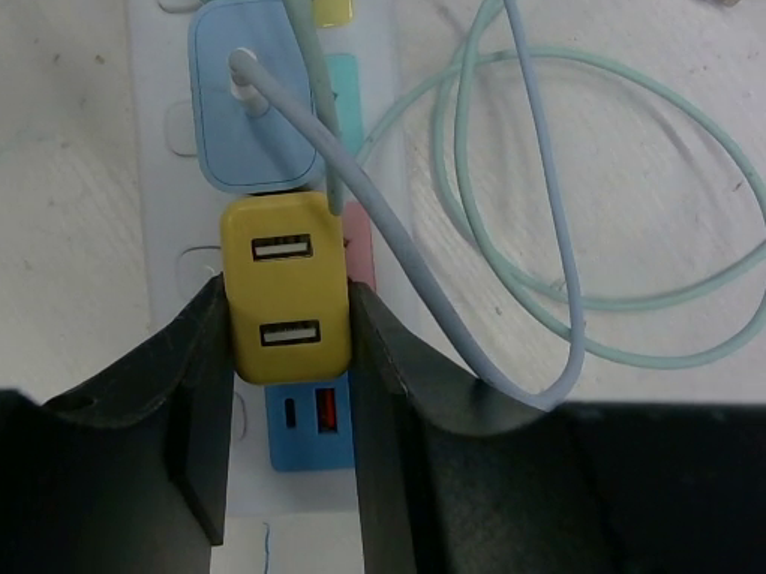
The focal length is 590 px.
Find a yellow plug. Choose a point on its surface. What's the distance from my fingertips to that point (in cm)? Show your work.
Where the fingertips would meet: pixel (292, 294), depth ≈ 14.9 cm
Yellow plug: pixel (284, 263), depth ≈ 12.2 cm
Forward = object depth - fingertip depth = 12.2 - 14.9 = -2.7 cm
Right of the fingertips ≈ -0.2 cm
Down from the fingertips ≈ -1.0 cm
Total distance = √(forward² + right² + down²) = √((-2.7)² + (-0.2)² + (-1.0)²) = 2.9 cm
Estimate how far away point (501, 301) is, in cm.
19.3
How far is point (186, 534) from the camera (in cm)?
8.3
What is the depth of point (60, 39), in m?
0.203
